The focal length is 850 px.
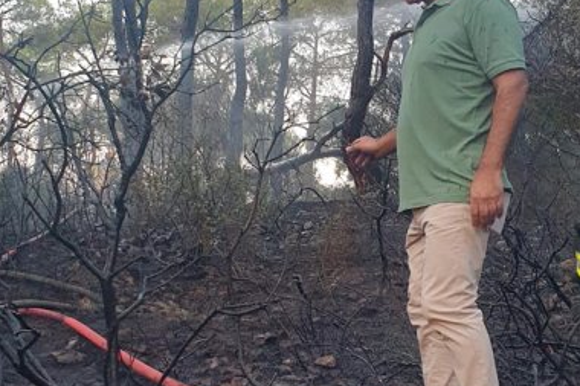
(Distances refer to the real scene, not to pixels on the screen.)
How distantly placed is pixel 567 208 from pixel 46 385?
22.2 ft

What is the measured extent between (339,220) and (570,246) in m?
1.96

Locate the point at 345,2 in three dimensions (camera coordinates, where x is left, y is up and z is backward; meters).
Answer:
(-2.03, 6.83, -30.95)

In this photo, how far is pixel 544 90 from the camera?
849 centimetres

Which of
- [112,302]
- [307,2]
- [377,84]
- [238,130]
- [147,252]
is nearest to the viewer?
[112,302]

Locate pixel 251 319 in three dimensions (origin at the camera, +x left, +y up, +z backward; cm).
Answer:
(22, -74, -497)

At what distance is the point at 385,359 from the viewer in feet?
14.0

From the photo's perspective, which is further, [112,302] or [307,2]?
[307,2]

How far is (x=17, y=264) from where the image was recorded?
6089 mm

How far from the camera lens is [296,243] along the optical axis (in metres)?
6.64

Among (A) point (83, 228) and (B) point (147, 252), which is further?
(A) point (83, 228)

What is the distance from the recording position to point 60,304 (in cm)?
499

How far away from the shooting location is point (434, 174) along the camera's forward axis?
284cm

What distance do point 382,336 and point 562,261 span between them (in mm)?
2119

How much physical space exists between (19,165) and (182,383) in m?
2.23

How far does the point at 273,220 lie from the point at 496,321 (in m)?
2.59

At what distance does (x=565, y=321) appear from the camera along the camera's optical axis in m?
4.91

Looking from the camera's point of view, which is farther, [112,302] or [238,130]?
[238,130]

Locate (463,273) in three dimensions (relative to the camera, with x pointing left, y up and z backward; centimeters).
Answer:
(-56, -26, -273)

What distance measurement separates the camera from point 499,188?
8.80ft

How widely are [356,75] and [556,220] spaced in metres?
2.57

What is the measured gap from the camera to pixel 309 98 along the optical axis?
4087 cm

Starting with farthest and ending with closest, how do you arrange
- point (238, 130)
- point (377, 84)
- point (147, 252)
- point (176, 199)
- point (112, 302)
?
point (238, 130), point (176, 199), point (147, 252), point (377, 84), point (112, 302)
